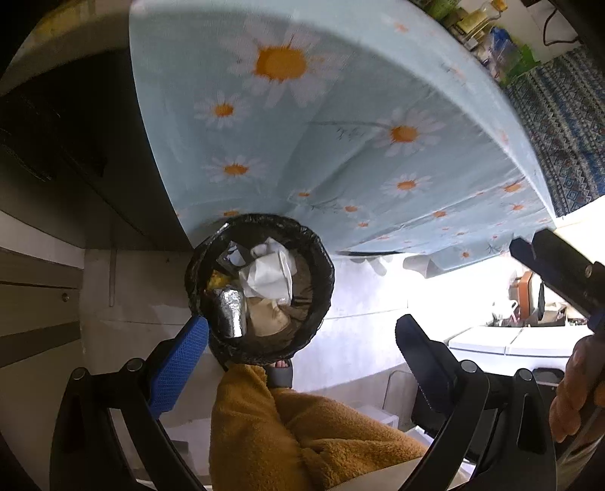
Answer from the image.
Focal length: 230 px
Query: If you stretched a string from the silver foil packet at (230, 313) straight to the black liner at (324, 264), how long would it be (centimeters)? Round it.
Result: 19 cm.
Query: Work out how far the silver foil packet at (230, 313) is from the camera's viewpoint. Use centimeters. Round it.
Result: 37 cm.
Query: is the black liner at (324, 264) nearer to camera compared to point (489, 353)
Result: Yes.
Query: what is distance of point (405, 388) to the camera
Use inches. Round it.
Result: 45 in.
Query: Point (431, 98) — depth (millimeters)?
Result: 107 mm.
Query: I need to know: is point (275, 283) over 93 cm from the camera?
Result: No.
